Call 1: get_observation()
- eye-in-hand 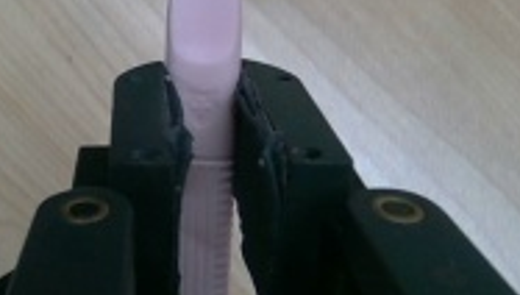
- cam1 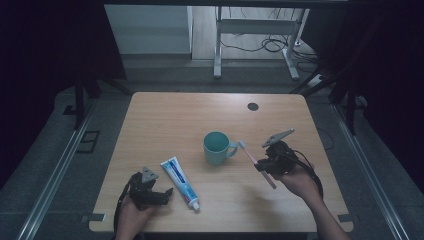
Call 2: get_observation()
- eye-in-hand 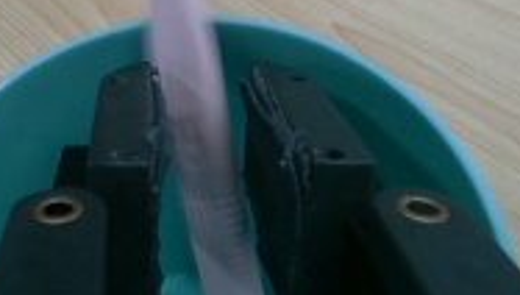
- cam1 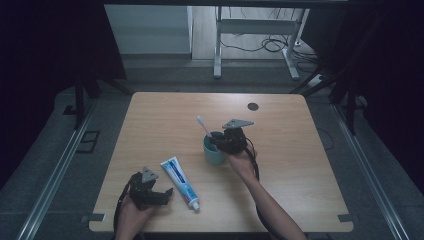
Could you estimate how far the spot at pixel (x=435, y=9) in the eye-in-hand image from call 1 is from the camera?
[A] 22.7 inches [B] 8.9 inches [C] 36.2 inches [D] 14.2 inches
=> B
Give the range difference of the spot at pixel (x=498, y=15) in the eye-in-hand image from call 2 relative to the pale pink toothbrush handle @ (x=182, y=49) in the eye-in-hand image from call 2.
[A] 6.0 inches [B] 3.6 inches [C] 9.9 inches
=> A
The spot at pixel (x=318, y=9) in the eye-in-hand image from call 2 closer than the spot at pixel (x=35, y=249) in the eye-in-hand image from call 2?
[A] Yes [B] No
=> B
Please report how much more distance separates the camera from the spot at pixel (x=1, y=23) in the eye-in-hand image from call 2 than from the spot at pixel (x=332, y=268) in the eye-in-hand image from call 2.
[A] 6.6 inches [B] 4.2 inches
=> A
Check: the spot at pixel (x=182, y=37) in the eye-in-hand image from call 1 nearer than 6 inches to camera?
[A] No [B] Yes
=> B
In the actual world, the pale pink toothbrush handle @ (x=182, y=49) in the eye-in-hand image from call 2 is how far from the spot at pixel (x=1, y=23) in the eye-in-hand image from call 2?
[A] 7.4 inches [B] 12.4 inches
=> A
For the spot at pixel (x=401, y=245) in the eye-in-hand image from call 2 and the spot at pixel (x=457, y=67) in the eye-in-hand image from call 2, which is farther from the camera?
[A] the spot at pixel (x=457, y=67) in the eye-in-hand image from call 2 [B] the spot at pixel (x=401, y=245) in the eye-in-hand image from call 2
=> A
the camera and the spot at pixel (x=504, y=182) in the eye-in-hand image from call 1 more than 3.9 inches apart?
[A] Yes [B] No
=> A
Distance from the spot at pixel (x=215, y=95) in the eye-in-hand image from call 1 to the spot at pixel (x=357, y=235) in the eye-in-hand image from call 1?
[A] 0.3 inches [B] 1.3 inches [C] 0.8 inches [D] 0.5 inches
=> B
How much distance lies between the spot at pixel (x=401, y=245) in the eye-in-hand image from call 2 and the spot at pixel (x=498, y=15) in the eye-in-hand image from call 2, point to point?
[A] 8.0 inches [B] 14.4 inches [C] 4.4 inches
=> A
